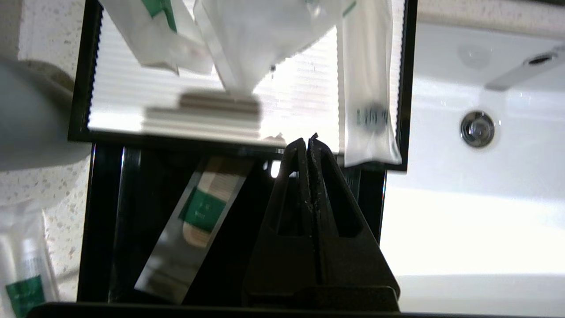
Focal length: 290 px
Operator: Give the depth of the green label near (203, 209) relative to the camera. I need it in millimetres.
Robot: Looks like 223 mm.
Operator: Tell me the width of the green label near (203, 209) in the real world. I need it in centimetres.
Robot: I'd estimate 2.7 cm.
